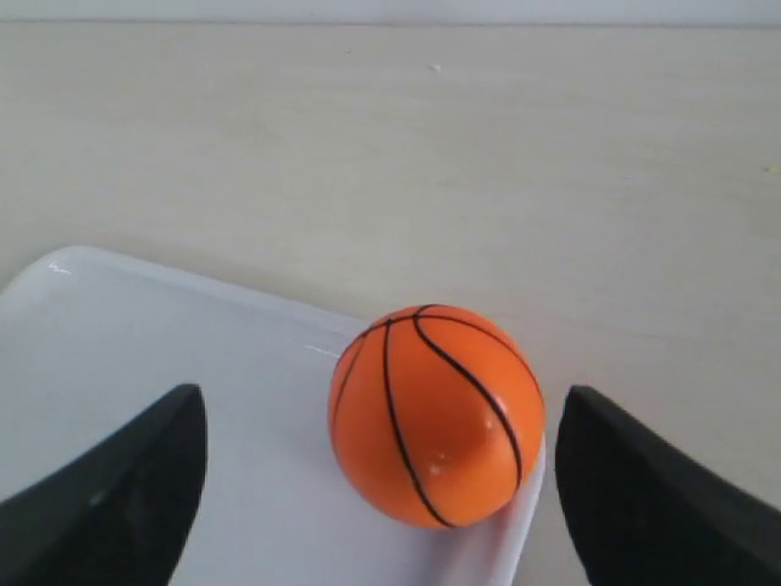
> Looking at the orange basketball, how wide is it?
roughly 5.1 centimetres
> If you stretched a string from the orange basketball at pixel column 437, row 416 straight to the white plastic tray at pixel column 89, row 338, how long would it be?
roughly 19.9 centimetres
